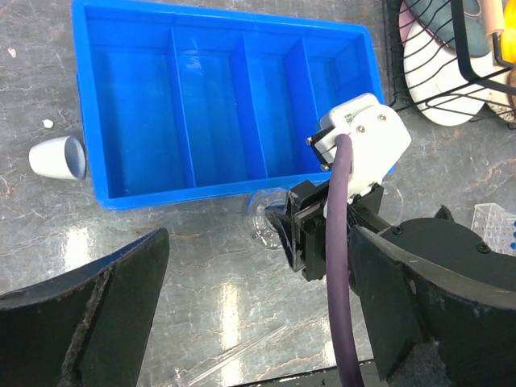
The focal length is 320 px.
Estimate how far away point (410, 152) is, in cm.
53.6
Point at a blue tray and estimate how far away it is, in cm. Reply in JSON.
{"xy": [203, 100], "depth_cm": 40.2}
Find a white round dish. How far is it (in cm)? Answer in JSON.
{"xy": [432, 60], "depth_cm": 49.8}
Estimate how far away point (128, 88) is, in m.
0.368
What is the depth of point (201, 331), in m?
0.371
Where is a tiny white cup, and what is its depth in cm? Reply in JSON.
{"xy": [58, 157], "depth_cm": 31.1}
